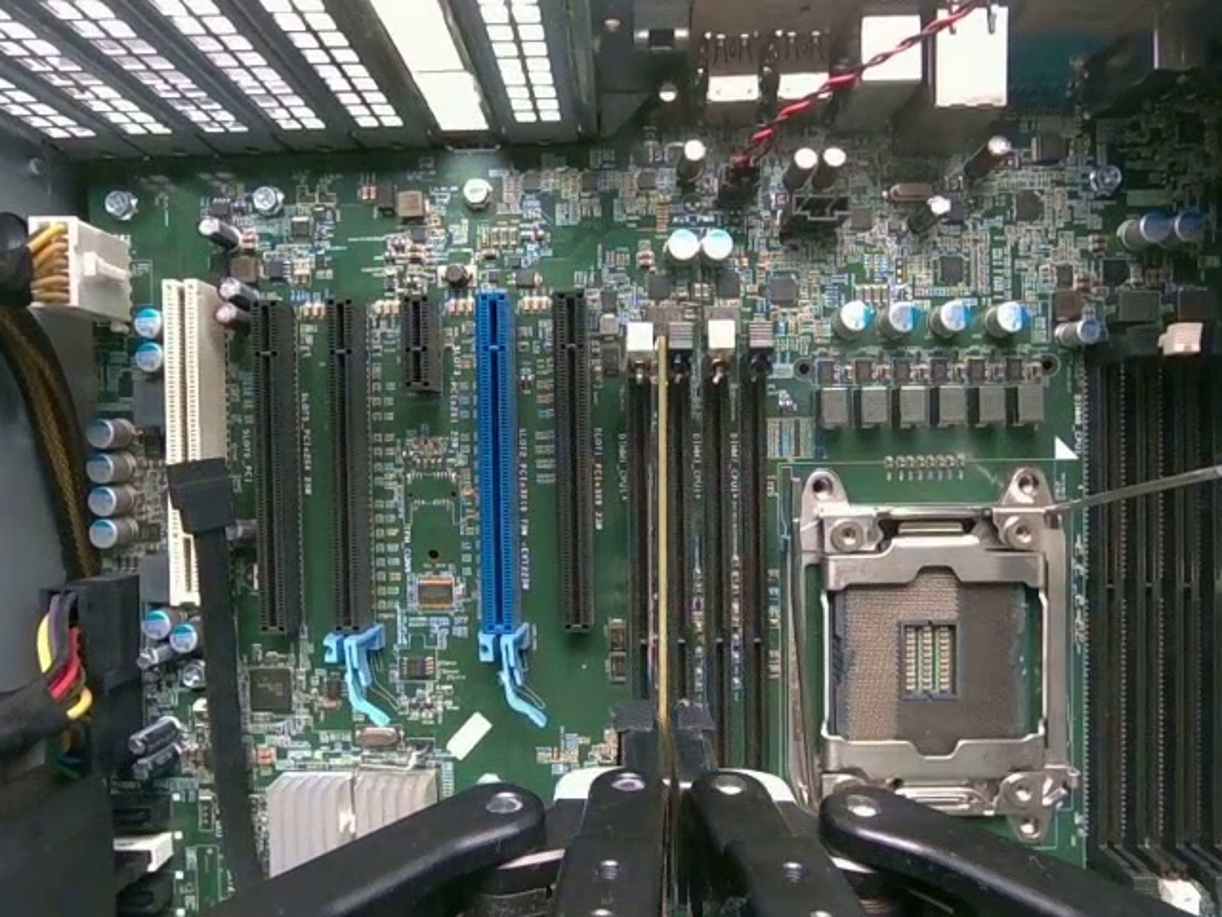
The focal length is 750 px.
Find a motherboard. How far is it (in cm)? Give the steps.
Position in the image: (592, 430)
Edges: (96, 540), (1086, 486)
Size in pixels = √((1086 - 96)² + (540 - 486)²) = 991 px
Physical size ≈ 27.0 cm
Depth = focal length × physical size / size in pixels = 750 × 27.0 / 991 = 20.4 cm
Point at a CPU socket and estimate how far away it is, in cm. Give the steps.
Position in the image: (930, 698)
Edges: (789, 657), (1066, 654)
Size in pixels = √((1066 - 789)² + (657 - 654)²) = 277 px
Physical size ≈ 7.6 cm
Depth = focal length × physical size / size in pixels = 750 × 7.6 / 277 = 20.6 cm
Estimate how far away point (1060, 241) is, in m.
0.203
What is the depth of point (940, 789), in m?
0.202
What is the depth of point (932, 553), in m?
0.199
